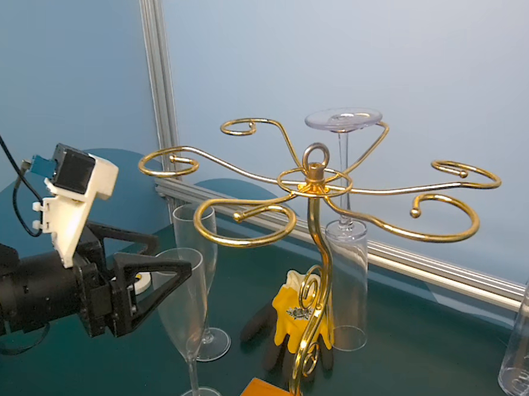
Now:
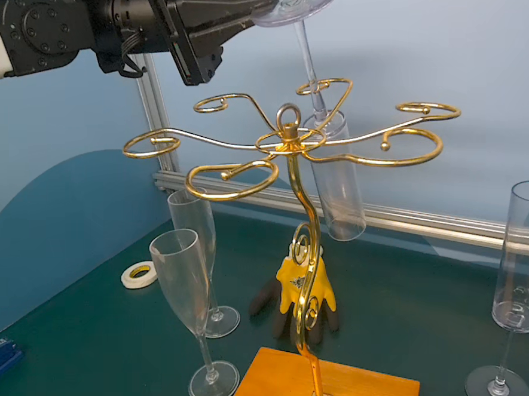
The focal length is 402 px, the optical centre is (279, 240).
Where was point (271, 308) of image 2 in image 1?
[264, 337]
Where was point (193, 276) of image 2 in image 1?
[192, 299]
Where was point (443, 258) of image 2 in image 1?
[443, 308]
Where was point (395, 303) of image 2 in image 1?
[391, 349]
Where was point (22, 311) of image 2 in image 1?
hidden
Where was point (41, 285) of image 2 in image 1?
hidden
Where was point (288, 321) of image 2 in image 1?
[282, 354]
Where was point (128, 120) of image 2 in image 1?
[137, 123]
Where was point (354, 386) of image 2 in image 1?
out of view
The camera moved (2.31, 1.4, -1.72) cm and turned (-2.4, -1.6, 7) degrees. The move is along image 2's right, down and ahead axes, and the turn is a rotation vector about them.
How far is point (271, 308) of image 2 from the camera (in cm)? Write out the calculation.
Same point in image 1: (264, 337)
Lens distortion: small, but non-square pixels can throw off triangulation
Estimated depth ≈ 66.0 cm
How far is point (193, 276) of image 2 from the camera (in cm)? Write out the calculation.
Same point in image 1: (192, 299)
Lens distortion: small
With the camera's turn undone = (192, 299) rotated by (2.4, 1.6, -7) degrees = (211, 291)
Parallax in x = 211 - 193 = 18 px
Pixels from centre = 211 - 279 = -68 px
Depth = (focal length · move right - pixels from centre · move ahead) / parallax = (402 · 2.31 - (-68) · (-1.72)) / 18 = (928.62 - 116.96) / 18 = 811.66 / 18 = 45.1 cm
